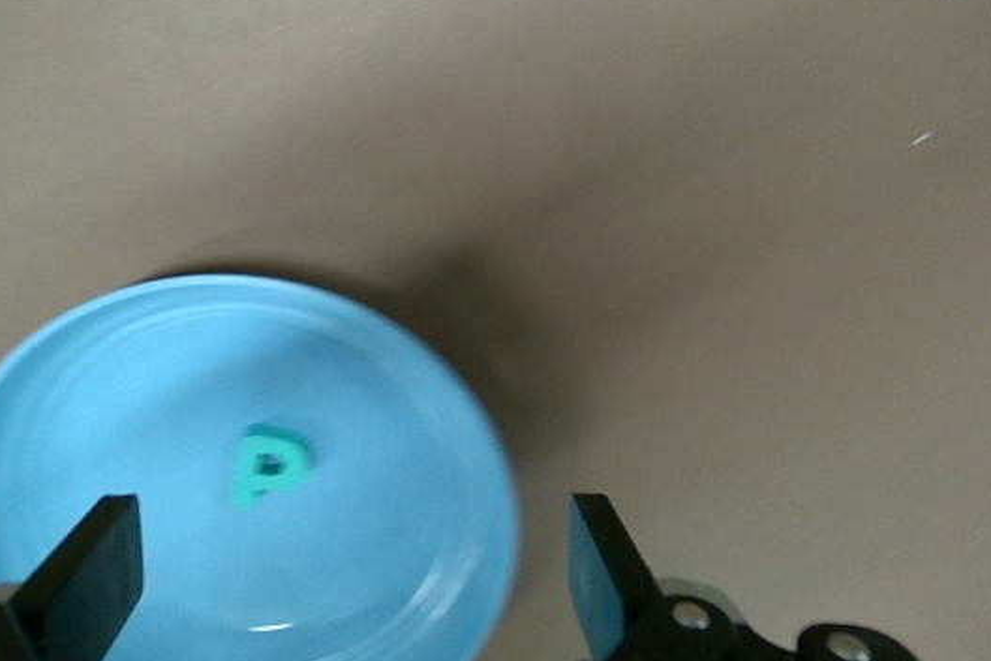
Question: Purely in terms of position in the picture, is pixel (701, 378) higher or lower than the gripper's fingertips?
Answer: higher

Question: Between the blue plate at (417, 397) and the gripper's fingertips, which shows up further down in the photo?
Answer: the gripper's fingertips

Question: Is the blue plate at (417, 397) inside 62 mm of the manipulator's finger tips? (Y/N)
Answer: N

